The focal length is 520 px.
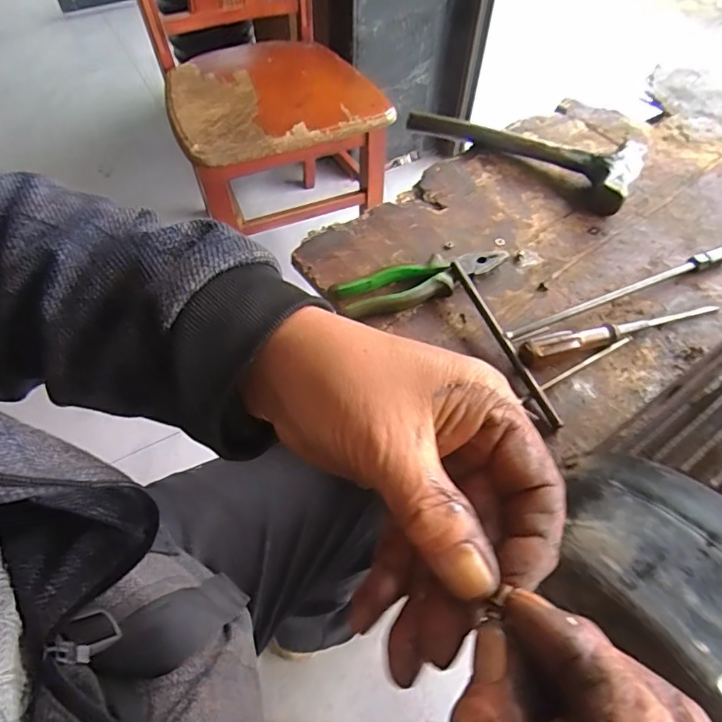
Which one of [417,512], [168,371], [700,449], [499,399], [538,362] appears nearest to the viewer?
[417,512]

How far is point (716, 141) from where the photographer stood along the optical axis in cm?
69.7

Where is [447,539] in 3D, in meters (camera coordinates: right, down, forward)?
(0.030, 0.062, 0.182)

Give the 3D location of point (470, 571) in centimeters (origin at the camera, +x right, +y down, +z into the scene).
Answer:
(3.7, 7.2, 17.8)

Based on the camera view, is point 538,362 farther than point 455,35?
No

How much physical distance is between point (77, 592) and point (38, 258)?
0.160 m

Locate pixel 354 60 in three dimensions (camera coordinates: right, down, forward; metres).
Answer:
(-0.017, -0.766, 1.327)

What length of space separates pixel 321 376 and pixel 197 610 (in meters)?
0.219

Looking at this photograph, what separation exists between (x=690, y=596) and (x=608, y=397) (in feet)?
0.969

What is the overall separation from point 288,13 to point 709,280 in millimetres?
1139

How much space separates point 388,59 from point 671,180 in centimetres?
95.8

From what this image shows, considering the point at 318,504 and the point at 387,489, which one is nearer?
the point at 387,489

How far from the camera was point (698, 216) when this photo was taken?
0.622 metres

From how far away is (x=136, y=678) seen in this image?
11.16 inches

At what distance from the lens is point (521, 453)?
20.0cm

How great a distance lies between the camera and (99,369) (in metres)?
0.250

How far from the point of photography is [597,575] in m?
0.233

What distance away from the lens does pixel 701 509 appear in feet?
0.798

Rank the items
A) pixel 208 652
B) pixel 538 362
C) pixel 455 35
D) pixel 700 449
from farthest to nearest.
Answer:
1. pixel 455 35
2. pixel 538 362
3. pixel 208 652
4. pixel 700 449

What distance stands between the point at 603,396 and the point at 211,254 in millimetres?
401

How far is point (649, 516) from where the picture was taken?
24.7 cm

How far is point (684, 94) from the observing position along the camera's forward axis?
74.5cm
